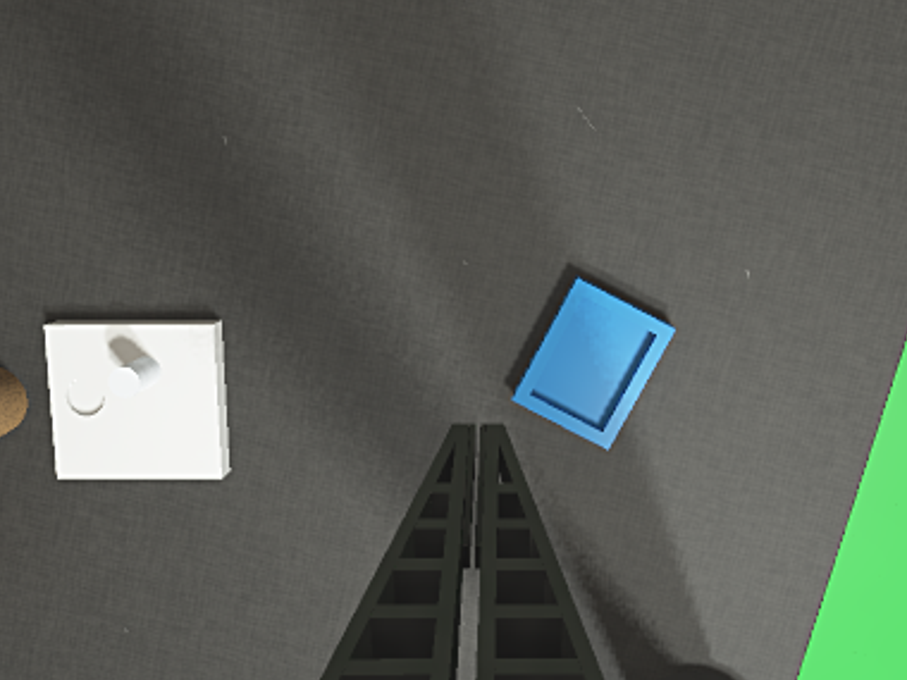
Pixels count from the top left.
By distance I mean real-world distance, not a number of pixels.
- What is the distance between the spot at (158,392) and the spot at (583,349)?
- roughly 24.8 cm
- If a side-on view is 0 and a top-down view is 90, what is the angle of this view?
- roughly 77°
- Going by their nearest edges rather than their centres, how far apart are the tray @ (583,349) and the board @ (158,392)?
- roughly 17.2 cm
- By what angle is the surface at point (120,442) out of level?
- roughly 0°
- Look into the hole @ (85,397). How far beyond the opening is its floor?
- roughly 0.4 cm
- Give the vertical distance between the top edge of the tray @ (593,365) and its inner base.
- roughly 0.8 cm
